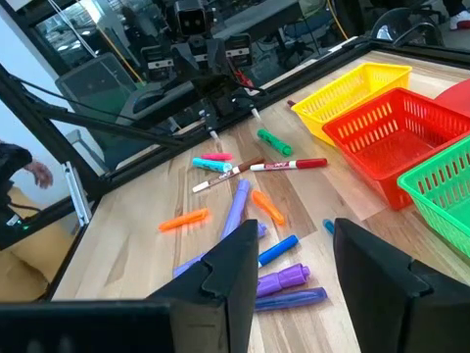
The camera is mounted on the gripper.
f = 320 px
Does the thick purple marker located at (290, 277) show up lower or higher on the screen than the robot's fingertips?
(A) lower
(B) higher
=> A
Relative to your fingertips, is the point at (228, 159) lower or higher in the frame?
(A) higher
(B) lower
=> A
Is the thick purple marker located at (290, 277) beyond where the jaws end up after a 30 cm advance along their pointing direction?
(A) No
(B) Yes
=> A
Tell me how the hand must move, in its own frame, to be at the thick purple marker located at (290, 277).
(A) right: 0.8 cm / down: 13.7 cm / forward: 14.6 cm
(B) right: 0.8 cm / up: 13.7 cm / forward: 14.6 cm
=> A
